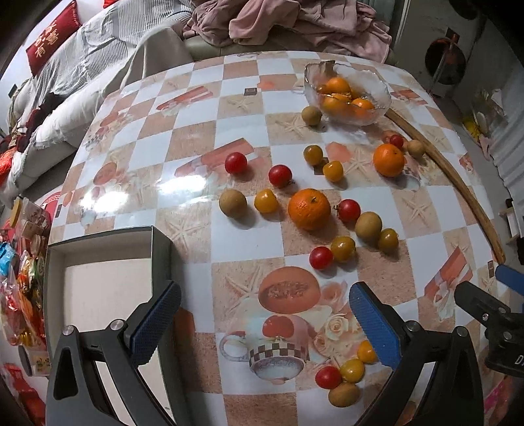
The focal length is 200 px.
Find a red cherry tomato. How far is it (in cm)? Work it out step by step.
Position in the image: (235, 163)
Opposite edges: (224, 162), (247, 162)
Apparent span = 247 - 224 = 23 px
Physical span ~ 2.3 cm
Depth = focal length * physical span / apparent span = 200 * 2.3 / 23 = 20.0 cm
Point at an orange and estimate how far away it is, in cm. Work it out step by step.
Position in the image: (308, 207)
Opposite edges: (295, 193), (323, 225)
Apparent span = sqrt((323 - 295)**2 + (225 - 193)**2) = 43 px
Physical span ~ 3.6 cm
Depth = focal length * physical span / apparent span = 200 * 3.6 / 43 = 16.7 cm
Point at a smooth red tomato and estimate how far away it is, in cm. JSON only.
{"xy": [328, 377], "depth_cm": 12.1}
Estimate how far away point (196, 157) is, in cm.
22.2
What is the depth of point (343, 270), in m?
0.169
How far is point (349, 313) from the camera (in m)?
0.154
